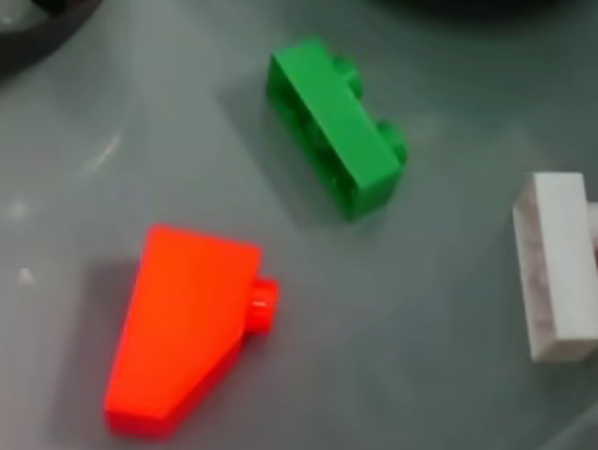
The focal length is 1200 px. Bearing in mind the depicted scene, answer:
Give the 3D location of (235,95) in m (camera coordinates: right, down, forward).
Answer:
(-0.012, -0.024, 0.220)

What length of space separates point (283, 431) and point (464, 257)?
4.4 cm

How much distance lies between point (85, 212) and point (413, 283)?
0.188 ft

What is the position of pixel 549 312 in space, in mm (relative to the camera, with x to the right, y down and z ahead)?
(42, 15, 199)

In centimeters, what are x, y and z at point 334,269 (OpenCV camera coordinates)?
(0.6, 0.8, 21.0)

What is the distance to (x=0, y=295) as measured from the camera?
0.203m

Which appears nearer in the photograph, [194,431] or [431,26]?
[194,431]

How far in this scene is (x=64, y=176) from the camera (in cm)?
21.1

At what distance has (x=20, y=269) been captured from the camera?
205 millimetres

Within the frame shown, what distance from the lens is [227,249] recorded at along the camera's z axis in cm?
19.3

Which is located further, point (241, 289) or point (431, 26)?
point (431, 26)

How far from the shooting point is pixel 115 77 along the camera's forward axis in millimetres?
219

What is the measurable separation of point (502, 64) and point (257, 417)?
8.3 centimetres

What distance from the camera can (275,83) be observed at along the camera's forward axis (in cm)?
21.3

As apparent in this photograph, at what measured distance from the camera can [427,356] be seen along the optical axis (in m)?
0.206

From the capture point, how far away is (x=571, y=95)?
0.748 feet

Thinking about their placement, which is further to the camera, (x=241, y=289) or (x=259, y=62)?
(x=259, y=62)

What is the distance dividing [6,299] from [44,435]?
0.023 metres

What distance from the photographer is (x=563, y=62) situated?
23.1 centimetres

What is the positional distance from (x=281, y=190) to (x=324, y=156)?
0.034ft

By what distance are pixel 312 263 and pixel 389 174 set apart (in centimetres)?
2.2
